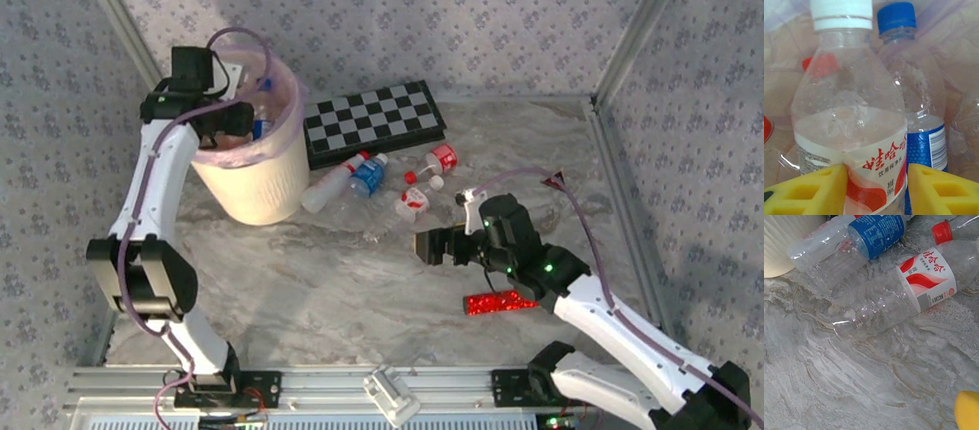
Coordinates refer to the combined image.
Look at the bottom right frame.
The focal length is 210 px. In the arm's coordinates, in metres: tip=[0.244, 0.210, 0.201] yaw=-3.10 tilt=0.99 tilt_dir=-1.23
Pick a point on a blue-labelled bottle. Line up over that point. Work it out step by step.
Blue-labelled bottle: at (875, 226)
Going straight down, the gripper lands at: (917, 420)
Error right in the image ≈ -0.007 m
Error up in the image ≈ 0.259 m
Image right, in the arm's axes = (cos(yaw), sin(yaw)) = (cos(-3.10), sin(-3.10)) = (-0.999, -0.042)
Image up, in the arm's axes = (-sin(yaw), cos(yaw)) = (0.042, -0.999)
Move = error right * image right + error up * image up = -0.007 * (-0.999, -0.042) + 0.259 * (0.042, -0.999) = (0.018, -0.258) m
Goal = tip + move = (0.244, 0.210) + (0.018, -0.258) = (0.262, -0.048) m
Distance to move = sqrt(0.018^2 + (-0.258)^2) = 0.259 m
Already lined up (within 0.02 m)? 0.259 >= 0.02, so no
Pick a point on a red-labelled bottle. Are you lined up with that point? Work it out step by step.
Red-labelled bottle: at (926, 279)
Going straight down, the gripper lands at: (917, 420)
Error right in the image ≈ 0.043 m
Error up in the image ≈ 0.140 m
Image right, in the arm's axes = (cos(yaw), sin(yaw)) = (cos(-3.10), sin(-3.10)) = (-0.999, -0.042)
Image up, in the arm's axes = (-sin(yaw), cos(yaw)) = (0.042, -0.999)
Move = error right * image right + error up * image up = 0.043 * (-0.999, -0.042) + 0.140 * (0.042, -0.999) = (-0.037, -0.142) m
Goal = tip + move = (0.244, 0.210) + (-0.037, -0.142) = (0.207, 0.068) m
Distance to move = sqrt((-0.037)^2 + (-0.142)^2) = 0.147 m
Lined up (within 0.02 m)? 0.147 >= 0.02, so no
